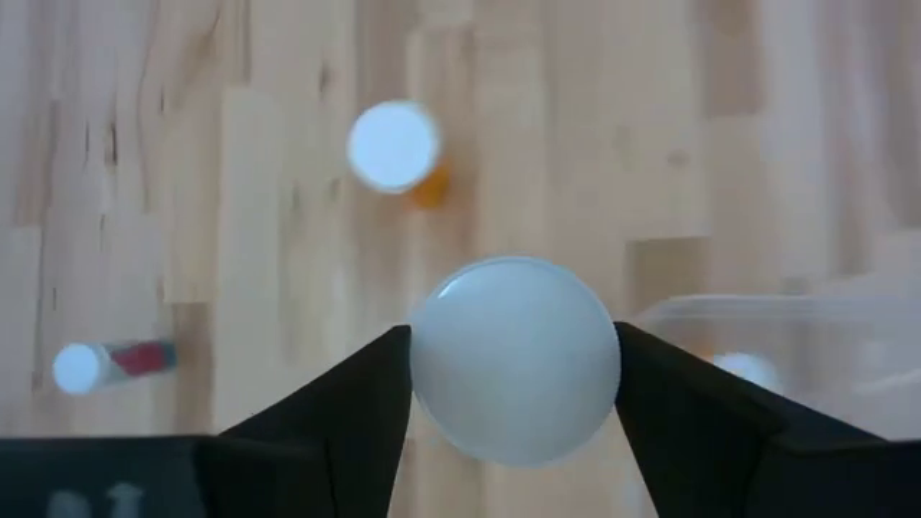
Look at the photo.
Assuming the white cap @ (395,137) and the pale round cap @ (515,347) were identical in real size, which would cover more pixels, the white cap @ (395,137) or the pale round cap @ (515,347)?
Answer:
the pale round cap
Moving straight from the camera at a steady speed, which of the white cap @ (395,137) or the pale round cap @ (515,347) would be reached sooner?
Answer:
the pale round cap
